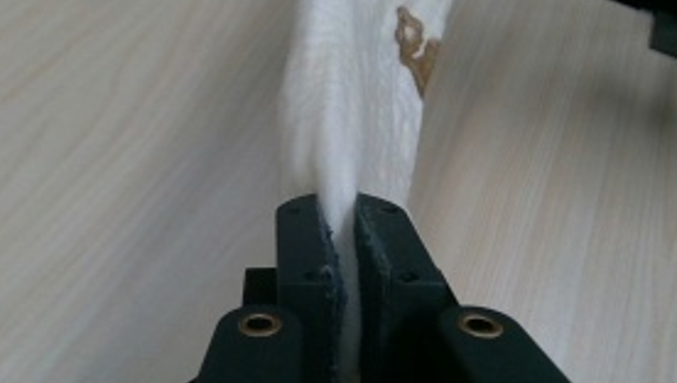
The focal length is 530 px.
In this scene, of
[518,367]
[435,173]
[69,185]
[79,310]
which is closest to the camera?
[518,367]

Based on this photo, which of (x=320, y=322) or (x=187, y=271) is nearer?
(x=320, y=322)

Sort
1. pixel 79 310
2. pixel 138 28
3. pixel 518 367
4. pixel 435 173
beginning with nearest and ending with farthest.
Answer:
pixel 518 367, pixel 79 310, pixel 435 173, pixel 138 28

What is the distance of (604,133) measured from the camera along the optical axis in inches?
12.89

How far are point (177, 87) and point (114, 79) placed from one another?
35mm

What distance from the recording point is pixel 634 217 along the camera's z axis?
11.57 inches

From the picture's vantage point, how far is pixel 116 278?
219 millimetres

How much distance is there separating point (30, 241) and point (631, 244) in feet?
0.950

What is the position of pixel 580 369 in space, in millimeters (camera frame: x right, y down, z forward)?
(104, 77, 238)

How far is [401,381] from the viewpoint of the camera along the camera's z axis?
8.3 cm

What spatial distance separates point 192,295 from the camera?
22.1cm

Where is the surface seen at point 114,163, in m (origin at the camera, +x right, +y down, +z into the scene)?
(-0.110, -0.014, 0.252)

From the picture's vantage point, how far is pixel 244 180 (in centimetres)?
26.0

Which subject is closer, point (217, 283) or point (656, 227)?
point (217, 283)

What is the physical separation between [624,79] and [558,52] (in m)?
0.044

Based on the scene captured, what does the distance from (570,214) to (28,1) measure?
33.1 centimetres

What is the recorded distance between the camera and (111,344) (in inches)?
7.99

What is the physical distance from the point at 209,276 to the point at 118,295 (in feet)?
0.127

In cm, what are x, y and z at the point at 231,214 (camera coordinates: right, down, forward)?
(-5.1, 1.1, 24.7)

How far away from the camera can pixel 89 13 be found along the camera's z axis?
309 mm

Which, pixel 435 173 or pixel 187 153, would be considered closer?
pixel 187 153

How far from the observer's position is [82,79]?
27.9 cm

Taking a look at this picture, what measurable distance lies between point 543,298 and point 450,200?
6.3cm
